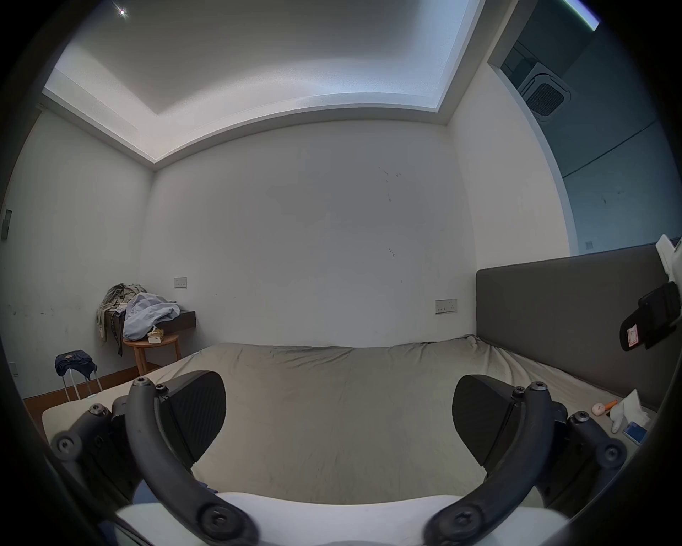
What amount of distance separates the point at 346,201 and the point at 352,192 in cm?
8.5

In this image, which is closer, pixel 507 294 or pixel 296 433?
pixel 296 433

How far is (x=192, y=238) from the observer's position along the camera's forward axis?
146.2 centimetres

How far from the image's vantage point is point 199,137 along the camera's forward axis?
1374mm

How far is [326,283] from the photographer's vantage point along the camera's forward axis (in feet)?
4.525

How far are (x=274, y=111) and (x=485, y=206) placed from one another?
191.1 centimetres

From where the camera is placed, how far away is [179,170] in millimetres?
1526

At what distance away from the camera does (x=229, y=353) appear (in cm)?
115.0

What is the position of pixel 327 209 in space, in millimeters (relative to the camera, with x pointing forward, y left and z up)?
(1408, 102, 464)

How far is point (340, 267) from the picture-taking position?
1.380 metres

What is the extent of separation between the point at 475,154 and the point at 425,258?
90.9 cm

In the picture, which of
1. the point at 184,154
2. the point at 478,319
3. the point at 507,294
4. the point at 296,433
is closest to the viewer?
the point at 296,433

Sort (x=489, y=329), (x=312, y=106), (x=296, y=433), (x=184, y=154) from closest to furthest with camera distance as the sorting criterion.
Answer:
1. (x=296, y=433)
2. (x=489, y=329)
3. (x=312, y=106)
4. (x=184, y=154)

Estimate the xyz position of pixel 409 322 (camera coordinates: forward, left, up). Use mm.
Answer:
(1334, -470, -339)

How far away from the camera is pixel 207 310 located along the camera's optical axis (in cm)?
141.9

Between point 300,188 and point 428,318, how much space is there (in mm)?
1345

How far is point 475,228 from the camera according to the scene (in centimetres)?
130.4

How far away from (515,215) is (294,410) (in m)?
1.455

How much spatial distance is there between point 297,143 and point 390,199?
91.8 cm

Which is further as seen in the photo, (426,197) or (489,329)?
(426,197)

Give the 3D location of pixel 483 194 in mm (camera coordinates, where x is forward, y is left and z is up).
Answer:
(1142, -1011, 568)

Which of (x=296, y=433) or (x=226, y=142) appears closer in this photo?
(x=296, y=433)

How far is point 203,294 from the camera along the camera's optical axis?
4.683 ft
